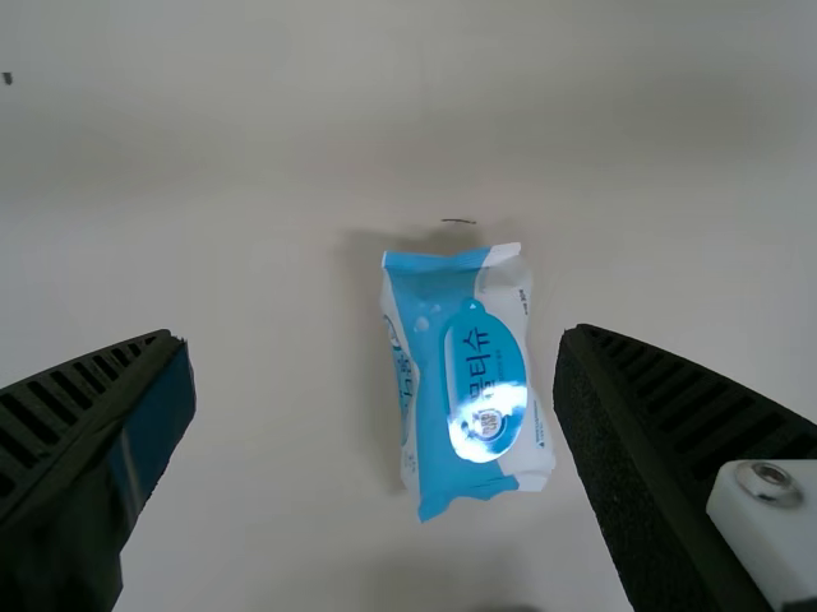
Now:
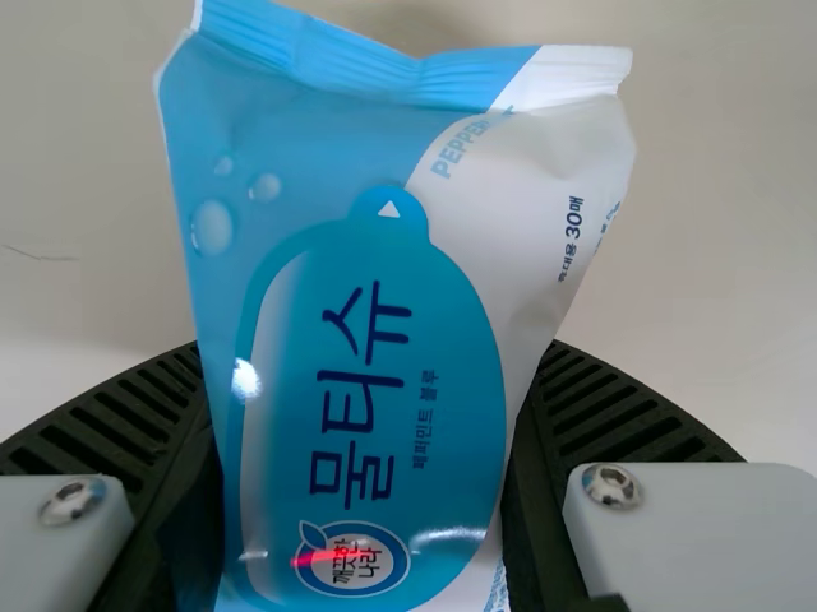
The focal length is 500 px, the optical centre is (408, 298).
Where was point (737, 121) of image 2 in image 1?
[566, 179]
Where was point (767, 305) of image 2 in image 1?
[610, 254]
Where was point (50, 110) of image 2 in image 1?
[288, 262]
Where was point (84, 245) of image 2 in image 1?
[315, 314]
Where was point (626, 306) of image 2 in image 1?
[547, 273]
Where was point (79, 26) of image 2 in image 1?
[291, 224]
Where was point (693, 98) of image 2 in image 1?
[544, 175]
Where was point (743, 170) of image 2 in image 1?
[576, 198]
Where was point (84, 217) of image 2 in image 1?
[312, 302]
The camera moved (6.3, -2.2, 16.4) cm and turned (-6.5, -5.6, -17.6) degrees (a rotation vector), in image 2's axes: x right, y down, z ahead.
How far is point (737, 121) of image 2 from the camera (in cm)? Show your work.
Match in image 1: (566, 179)
Lens distortion: small
Corrected for the turn = (566, 179) rotated by (6.5, 5.6, 17.6) degrees = (667, 178)
Parallax in x = 667 - 737 = -70 px
Pixels from centre = 667 - 408 = 259 px
Depth = (focal length × move right - pixels from centre × move ahead) / parallax = (500 × 6.3 - 259 × 16.4) / (-70) = (3150 - 4247.6) / (-70) = -1097.6 / (-70) = 15.7 cm
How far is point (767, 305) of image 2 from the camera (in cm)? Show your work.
Match in image 1: (610, 254)
Lens distortion: small
Corrected for the turn = (610, 254) rotated by (6.5, 5.6, 17.6) degrees = (684, 269)
Parallax in x = 684 - 767 = -83 px
Pixels from centre = 684 - 408 = 276 px
Depth = (focal length × move right - pixels from centre × move ahead) / parallax = (500 × 6.3 - 276 × 16.4) / (-83) = (3150 - 4526.4) / (-83) = -1376.4 / (-83) = 16.6 cm
